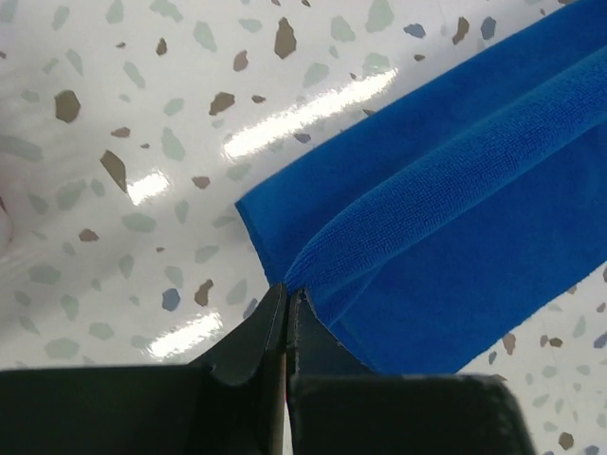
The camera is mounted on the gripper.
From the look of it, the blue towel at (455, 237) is 273 millimeters from the camera.
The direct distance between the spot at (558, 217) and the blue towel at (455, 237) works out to 90 millimeters.
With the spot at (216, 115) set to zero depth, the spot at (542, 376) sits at 78 millimeters.
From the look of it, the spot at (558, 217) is 288 millimeters from the camera.
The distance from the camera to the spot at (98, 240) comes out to 234 millimeters.
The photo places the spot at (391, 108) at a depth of 256 millimeters.
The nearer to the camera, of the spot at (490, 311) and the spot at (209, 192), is the spot at (209, 192).
